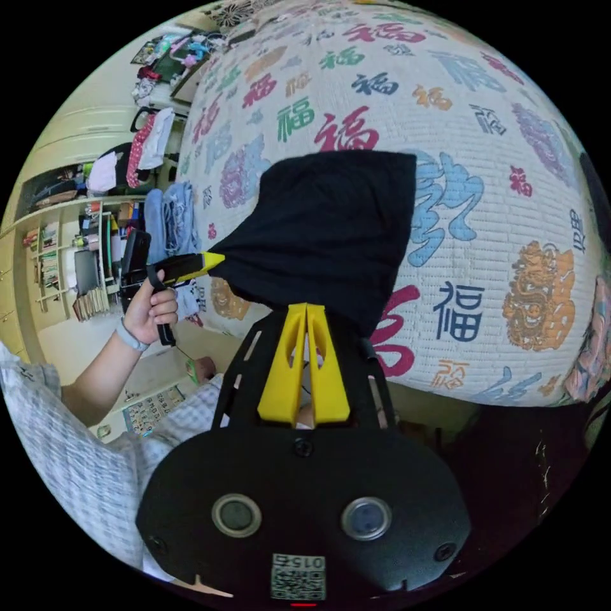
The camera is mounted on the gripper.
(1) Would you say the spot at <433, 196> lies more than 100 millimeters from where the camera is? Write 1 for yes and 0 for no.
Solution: 1
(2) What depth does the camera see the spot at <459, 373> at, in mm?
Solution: Maybe 216 millimeters.
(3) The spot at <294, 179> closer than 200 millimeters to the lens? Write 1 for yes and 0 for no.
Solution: 0
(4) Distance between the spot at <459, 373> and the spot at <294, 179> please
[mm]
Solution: 430 millimeters
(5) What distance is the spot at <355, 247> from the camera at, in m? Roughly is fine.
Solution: I'd say 0.25 meters.
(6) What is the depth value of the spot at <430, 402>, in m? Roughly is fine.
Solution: About 0.71 meters.
